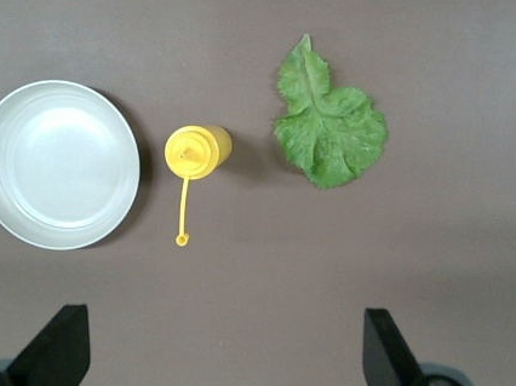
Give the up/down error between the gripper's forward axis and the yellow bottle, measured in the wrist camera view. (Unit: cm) 3.1 cm up
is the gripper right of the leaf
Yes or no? no
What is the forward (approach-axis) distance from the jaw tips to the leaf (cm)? 37.1 cm
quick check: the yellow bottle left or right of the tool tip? left
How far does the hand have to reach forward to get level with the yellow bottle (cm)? 24.1 cm
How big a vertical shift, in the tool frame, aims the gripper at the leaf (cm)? 3.4 cm up
